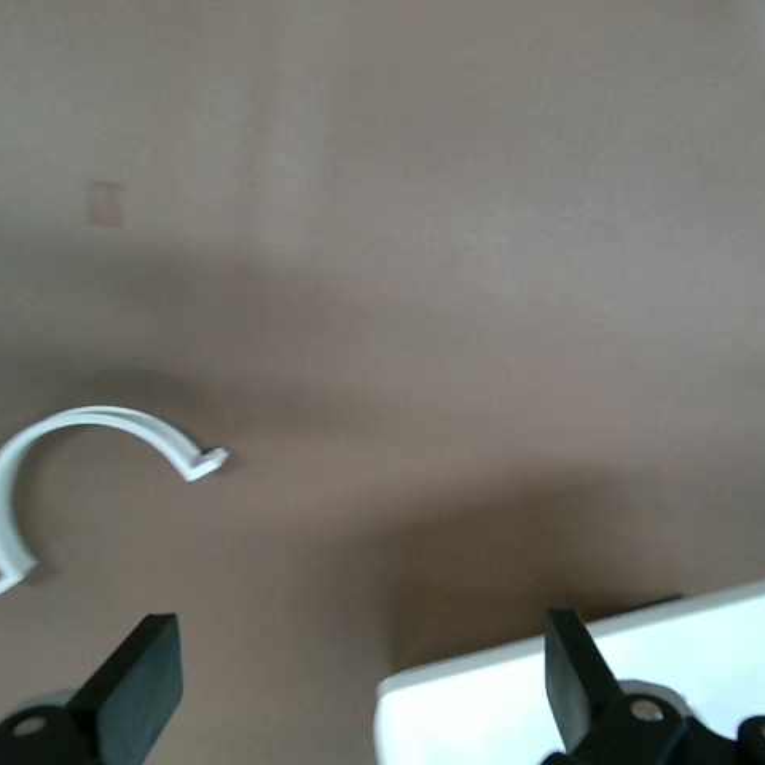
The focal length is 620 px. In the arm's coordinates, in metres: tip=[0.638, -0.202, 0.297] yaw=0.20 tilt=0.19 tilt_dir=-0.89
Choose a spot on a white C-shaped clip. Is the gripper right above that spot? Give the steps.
White C-shaped clip: pixel (11, 558)
Spot straight below the gripper: (354, 367)
Gap right in the image ≈ -0.258 m
Gap up in the image ≈ -0.129 m
Image right, in the arm's axes = (cos(yaw), sin(yaw)) = (cos(0.20), sin(0.20)) = (0.980, 0.199)
Image up, in the arm's axes = (-sin(yaw), cos(yaw)) = (-0.199, 0.980)
Move = gap right × image right + gap up × image up = -0.258 × (0.980, 0.199) + (-0.129) × (-0.199, 0.980) = (-0.227, -0.178) m
Target = tip + move = (0.638, -0.202) + (-0.227, -0.178) = (0.411, -0.380) m
Length of the move = √((-0.227)² + (-0.178)²) = 0.288 m
Lined up (within 0.02 m)? 0.288 ≥ 0.02, so no
